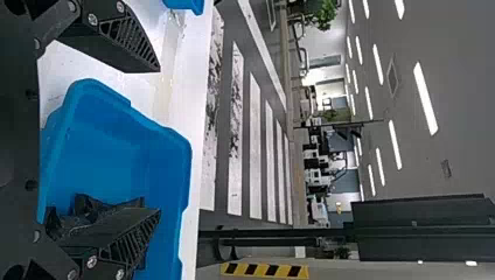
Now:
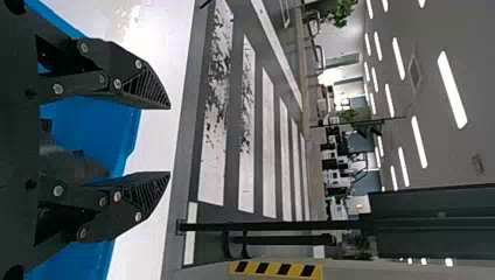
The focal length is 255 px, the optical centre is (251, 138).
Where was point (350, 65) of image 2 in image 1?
[332, 67]
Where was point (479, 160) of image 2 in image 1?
[447, 165]
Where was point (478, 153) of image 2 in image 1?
[446, 159]
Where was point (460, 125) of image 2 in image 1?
[432, 131]
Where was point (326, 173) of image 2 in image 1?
[307, 172]
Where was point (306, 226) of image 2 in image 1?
[296, 234]
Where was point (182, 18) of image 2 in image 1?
[201, 66]
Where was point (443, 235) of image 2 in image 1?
[414, 241]
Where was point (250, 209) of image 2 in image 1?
[238, 212]
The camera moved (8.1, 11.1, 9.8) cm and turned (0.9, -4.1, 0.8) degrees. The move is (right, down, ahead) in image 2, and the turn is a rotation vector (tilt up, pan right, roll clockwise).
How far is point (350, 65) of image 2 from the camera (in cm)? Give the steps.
In image 1: (332, 67)
Lens distortion: small
With the camera's turn undone = (332, 67) rotated by (-0.9, 4.1, -0.8) degrees = (351, 68)
Shift in y = 68 − 65 = 3 px, too small to triangulate
Depth ≈ 964.2 cm
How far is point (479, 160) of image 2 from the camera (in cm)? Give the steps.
In image 1: (447, 165)
Lens distortion: small
With the camera's turn undone = (447, 165) rotated by (-0.9, 4.1, -0.8) degrees = (479, 168)
Shift in y = 168 − 160 = 8 px, too small to triangulate
Depth ≈ 341.7 cm
